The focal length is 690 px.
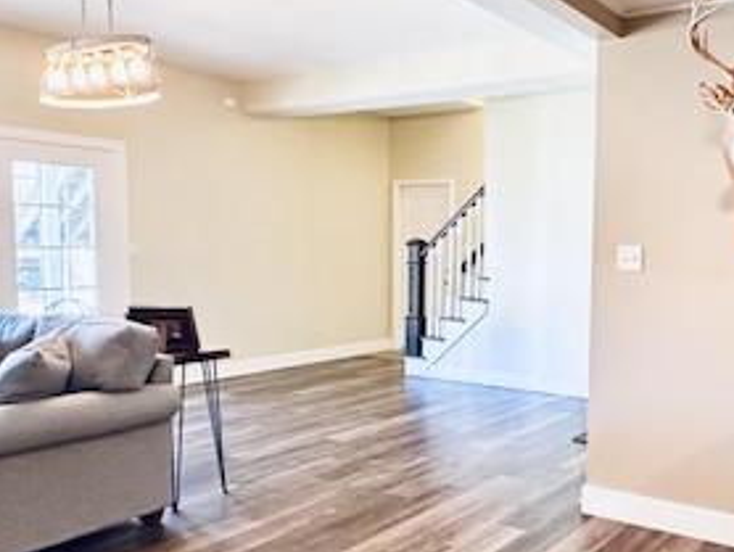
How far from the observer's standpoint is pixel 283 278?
7509 millimetres

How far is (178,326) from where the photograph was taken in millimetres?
3918

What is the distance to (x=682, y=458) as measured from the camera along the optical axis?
2.86m

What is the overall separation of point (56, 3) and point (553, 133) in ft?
11.9

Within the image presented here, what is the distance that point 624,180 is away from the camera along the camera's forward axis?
306 cm

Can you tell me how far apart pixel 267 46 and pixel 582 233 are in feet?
9.42

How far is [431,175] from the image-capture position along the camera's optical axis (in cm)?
812

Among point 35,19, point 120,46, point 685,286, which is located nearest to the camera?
point 685,286

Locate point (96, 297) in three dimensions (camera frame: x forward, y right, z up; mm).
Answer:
(6261, -2020, -192)

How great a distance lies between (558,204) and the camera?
19.2 feet

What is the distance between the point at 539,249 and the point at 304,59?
8.23ft

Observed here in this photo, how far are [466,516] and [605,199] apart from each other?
1.68m

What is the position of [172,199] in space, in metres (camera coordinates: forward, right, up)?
(6.66, -1.55, 0.65)

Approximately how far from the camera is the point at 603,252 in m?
3.14

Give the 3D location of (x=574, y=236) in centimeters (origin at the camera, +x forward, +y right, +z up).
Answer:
(574, 183, 35)

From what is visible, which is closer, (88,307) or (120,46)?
(120,46)

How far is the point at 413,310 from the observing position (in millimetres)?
7010

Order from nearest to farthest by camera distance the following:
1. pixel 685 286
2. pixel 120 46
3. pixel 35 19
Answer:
pixel 685 286, pixel 120 46, pixel 35 19

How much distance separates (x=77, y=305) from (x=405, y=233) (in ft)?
12.0

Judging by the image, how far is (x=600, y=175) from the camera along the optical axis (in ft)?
10.4

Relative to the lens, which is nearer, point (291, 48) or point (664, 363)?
point (664, 363)

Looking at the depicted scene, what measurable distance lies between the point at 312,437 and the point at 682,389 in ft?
8.85
